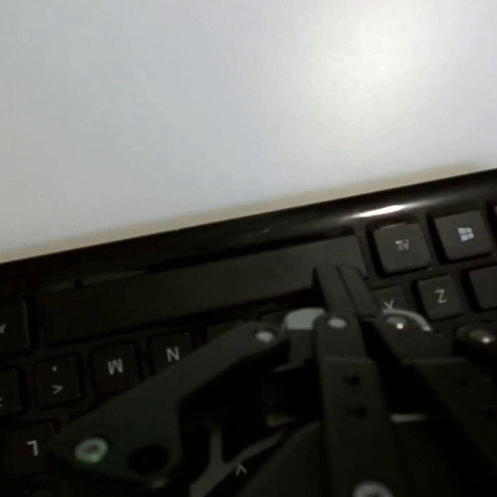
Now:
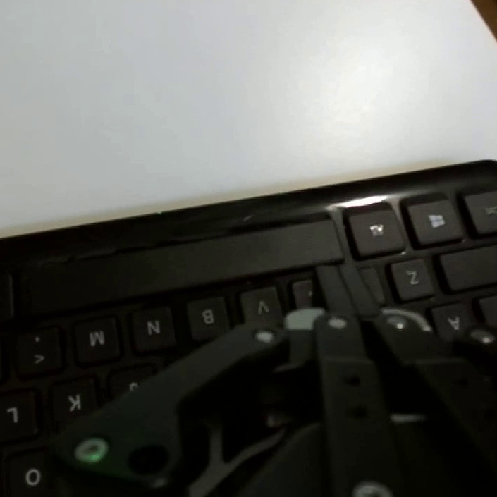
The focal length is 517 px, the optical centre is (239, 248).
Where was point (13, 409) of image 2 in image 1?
[33, 442]
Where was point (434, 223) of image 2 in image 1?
[463, 237]
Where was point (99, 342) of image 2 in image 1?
[117, 370]
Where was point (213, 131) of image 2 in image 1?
[229, 139]
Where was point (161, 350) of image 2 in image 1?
hidden
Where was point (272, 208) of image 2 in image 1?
[293, 223]
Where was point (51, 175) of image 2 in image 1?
[63, 191]
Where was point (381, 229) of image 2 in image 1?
[407, 244]
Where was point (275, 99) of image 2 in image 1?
[293, 103]
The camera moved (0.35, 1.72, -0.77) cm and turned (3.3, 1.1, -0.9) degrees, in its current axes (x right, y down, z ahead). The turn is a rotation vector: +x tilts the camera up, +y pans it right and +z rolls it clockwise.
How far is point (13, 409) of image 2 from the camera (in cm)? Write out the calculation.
Same point in image 1: (33, 442)
Lens distortion: small
Without the rotation = (33, 442) rotated by (-3.3, -1.1, 0.9) degrees = (13, 475)
Parallax in y = 475 - 409 = 66 px
Pixels from centre = 475 - 248 = 227 px
Depth = (focal length * move down - pixels from centre * move ahead) / parallax = (517 * 1.72 - 227 * (-0.77)) / 66 = (889.24 - (-174.79)) / 66 = 1064.03 / 66 = 16.1 cm
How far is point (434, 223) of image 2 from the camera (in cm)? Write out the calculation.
Same point in image 1: (463, 237)
Lens distortion: small
Without the rotation = (463, 237) rotated by (-3.3, -1.1, 0.9) degrees = (451, 270)
Parallax in y = 270 - 223 = 47 px
Pixels from centre = 270 - 248 = 22 px
Depth = (focal length * move down - pixels from centre * move ahead) / parallax = (517 * 1.72 - 22 * (-0.77)) / 47 = (889.24 - (-16.94)) / 47 = 906.18 / 47 = 19.3 cm
